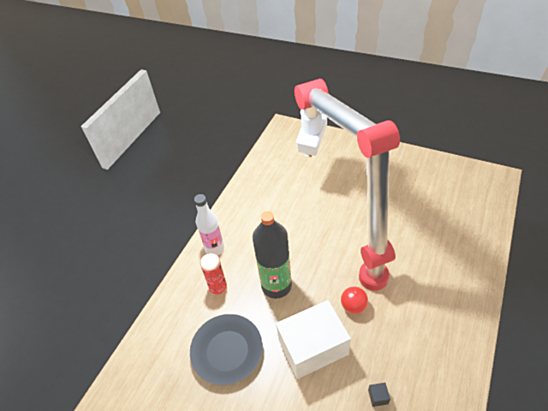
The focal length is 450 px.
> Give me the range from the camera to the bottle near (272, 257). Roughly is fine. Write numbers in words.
One hundred ten centimetres.
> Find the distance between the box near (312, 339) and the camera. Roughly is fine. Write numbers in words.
One hundred seven centimetres.
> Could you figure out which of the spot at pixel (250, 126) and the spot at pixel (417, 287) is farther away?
The spot at pixel (250, 126).
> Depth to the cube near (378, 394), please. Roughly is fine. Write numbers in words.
One hundred four centimetres.
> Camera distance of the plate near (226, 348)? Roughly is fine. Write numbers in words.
One hundred seventeen centimetres.
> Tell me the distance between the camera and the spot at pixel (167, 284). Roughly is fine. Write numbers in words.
One hundred thirty-one centimetres.
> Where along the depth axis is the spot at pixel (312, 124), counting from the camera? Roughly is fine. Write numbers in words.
One hundred twenty-four centimetres.
